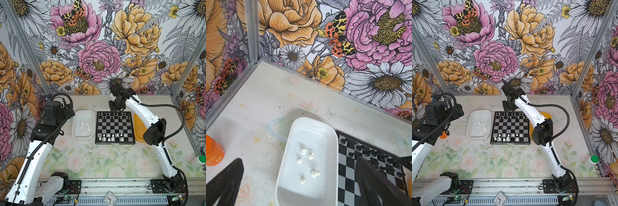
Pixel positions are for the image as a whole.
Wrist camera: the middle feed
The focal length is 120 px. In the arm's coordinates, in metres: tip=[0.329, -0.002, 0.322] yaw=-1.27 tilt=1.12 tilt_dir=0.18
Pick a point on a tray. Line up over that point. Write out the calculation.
Tray: pixel (308, 120)
Spot straight below the gripper: (273, 184)
Gap right in the picture: about 0.093 m
Gap up in the picture: about 0.170 m
Picture right, in the arm's axes = (cos(yaw), sin(yaw)) = (cos(-1.27), sin(-1.27)) = (0.296, -0.955)
Picture up, in the arm's axes = (-sin(yaw), cos(yaw)) = (0.955, 0.296)
Move = gap right * picture right + gap up * picture up = 0.093 * (0.296, -0.955) + 0.170 * (0.955, 0.296) = (0.190, -0.038) m
Target = tip + move = (0.329, -0.002) + (0.190, -0.038) = (0.519, -0.040) m
Distance to move = sqrt(0.190^2 + (-0.038)^2) = 0.194 m
Lined up already (within 0.02 m)? 0.194 >= 0.02, so no
